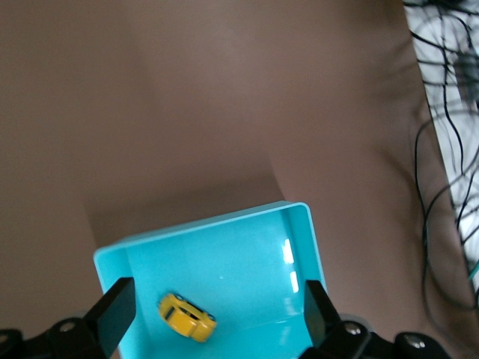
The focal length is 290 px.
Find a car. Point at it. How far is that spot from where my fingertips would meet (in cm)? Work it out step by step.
Where the fingertips would meet: pixel (222, 286), depth ≈ 16.4 cm
Car: pixel (185, 318), depth ≈ 48.8 cm
Forward = object depth − fingertip depth = 48.8 − 16.4 = 32.4 cm
Right of the fingertips ≈ -8.4 cm
Down from the fingertips ≈ 17.3 cm
Total distance = √(forward² + right² + down²) = √(32.4² + (-8.4)² + 17.3²) = 37.7 cm
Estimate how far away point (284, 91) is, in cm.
51.3
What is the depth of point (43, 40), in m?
0.474
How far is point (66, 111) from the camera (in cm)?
48.5
